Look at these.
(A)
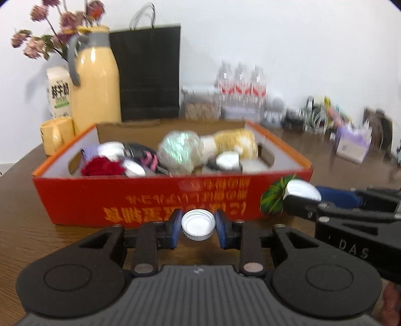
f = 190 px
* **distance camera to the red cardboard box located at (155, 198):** 176mm
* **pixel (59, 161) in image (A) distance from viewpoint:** 204mm
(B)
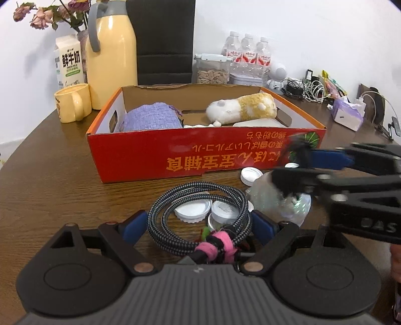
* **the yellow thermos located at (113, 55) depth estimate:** 353mm
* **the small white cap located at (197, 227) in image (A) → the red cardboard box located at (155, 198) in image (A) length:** 58mm
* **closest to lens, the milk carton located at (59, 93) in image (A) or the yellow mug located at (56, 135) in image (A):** the yellow mug
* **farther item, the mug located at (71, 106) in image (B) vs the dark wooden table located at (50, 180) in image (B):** the mug
